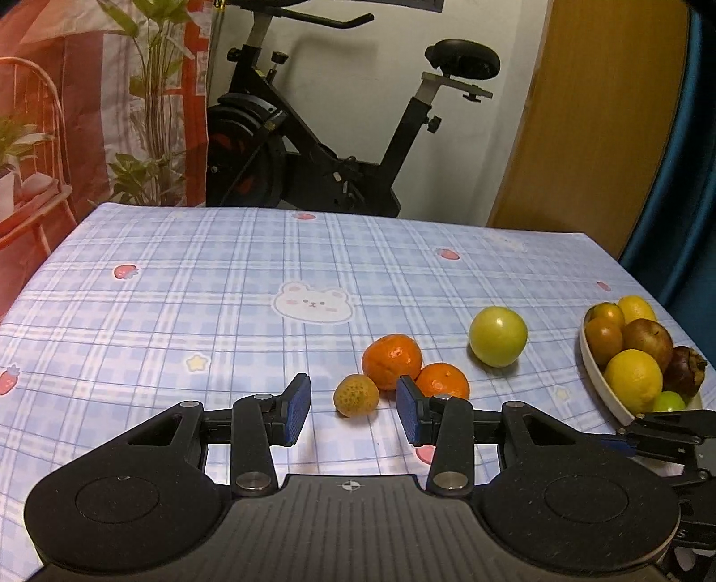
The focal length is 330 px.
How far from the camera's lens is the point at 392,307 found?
287 millimetres

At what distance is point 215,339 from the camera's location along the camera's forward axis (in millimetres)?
231

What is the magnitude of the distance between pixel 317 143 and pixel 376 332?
2.761 ft

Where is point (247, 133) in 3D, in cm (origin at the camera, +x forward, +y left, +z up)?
(91.3, 33.6, 52.3)

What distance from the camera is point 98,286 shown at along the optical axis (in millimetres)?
251

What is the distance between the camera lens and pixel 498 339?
0.734 feet

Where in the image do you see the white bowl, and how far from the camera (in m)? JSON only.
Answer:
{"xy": [597, 380], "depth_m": 0.215}

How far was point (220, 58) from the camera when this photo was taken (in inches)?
35.85

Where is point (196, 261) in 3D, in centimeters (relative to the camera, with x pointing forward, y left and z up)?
(30.1, 15.5, 3.9)

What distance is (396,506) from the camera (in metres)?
0.052

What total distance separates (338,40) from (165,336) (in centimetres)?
120.1

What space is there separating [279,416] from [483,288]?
0.289m

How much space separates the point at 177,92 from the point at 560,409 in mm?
997

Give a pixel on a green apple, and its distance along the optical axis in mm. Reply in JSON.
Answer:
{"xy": [497, 335], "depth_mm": 224}

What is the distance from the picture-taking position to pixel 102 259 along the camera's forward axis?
283 mm

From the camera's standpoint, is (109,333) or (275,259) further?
(275,259)

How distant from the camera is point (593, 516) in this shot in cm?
3.9

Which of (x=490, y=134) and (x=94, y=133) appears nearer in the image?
(x=94, y=133)

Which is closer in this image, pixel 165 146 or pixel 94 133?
pixel 94 133
